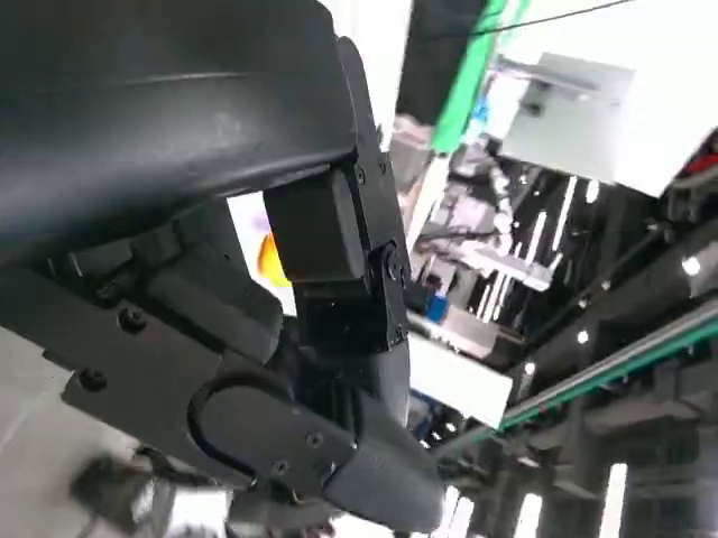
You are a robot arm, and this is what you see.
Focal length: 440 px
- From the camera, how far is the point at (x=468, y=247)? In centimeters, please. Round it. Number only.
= 280
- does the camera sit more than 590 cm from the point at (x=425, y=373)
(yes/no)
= no
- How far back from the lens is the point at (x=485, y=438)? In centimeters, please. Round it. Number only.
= 580
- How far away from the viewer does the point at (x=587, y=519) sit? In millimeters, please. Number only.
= 4147
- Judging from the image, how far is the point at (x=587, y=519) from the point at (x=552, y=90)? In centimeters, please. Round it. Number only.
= 423
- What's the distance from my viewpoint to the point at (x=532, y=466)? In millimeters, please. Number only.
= 5047
